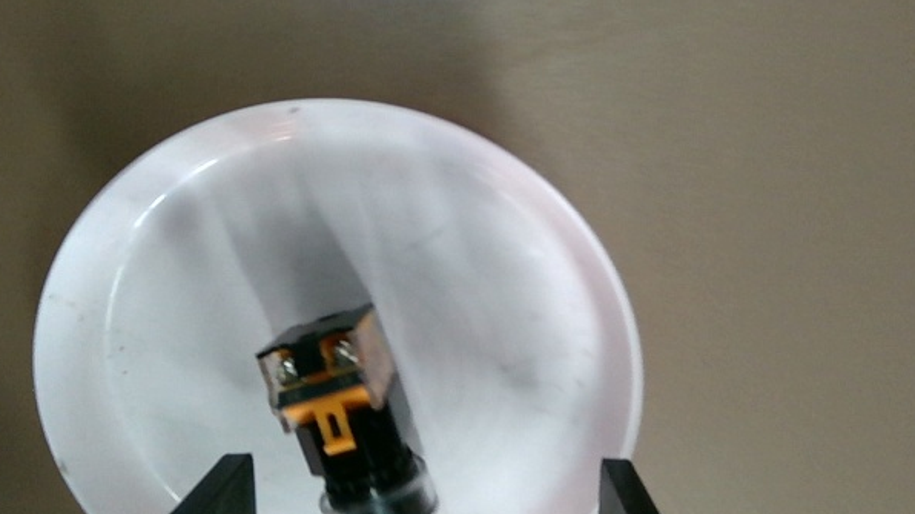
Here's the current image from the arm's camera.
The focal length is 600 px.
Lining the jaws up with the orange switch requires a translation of 2.6cm left and 1.2cm up.
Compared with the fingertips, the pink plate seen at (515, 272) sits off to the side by 2.5cm right.
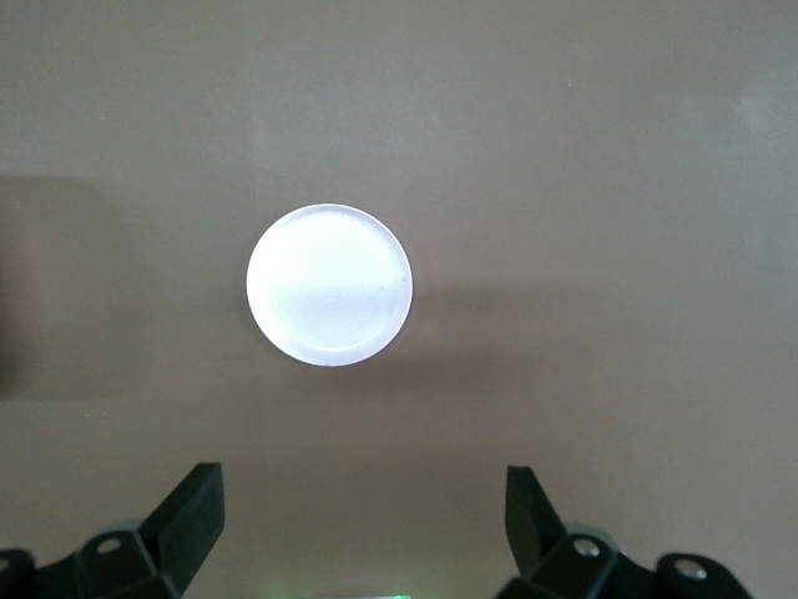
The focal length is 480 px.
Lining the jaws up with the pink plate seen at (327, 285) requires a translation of 7.2cm left and 3.3cm up.
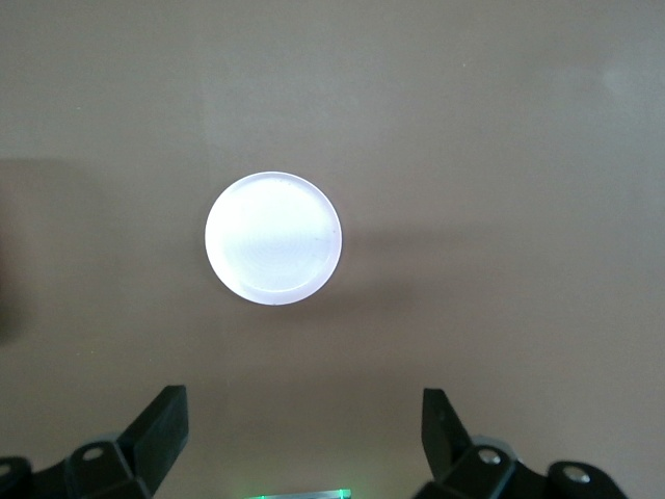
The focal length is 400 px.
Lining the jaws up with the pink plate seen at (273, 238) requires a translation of 7.1cm left and 3.1cm up.
